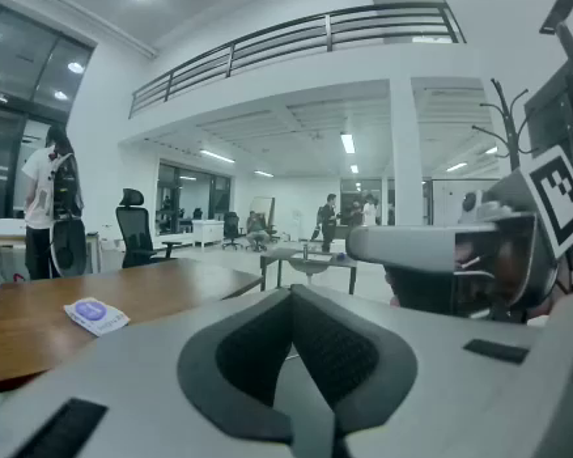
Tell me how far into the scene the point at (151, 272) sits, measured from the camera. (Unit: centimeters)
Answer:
about 87.5 centimeters
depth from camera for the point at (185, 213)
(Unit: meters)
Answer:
about 5.569 meters
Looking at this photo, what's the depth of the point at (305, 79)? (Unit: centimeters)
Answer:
about 169.6 centimeters
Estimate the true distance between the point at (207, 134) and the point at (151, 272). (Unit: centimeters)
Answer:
about 369.4 centimeters
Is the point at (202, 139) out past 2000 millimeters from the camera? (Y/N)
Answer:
Y
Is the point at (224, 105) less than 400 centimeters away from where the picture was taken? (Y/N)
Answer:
Y
